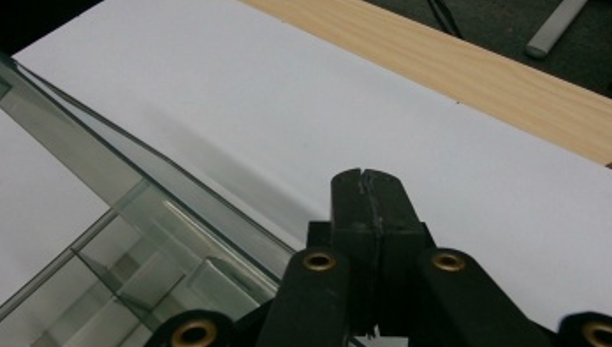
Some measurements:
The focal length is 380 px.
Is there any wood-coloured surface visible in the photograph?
Yes, there is.

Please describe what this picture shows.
A black gripper with brass-coloured rings at its joints is positioned over a white surface beside a transparent, container-like object, with a light wooden strip and a dark floor in the background.

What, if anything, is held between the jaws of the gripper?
Nothing; the jaws are closed.

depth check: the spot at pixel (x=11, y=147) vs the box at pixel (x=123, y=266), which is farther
the spot at pixel (x=11, y=147)

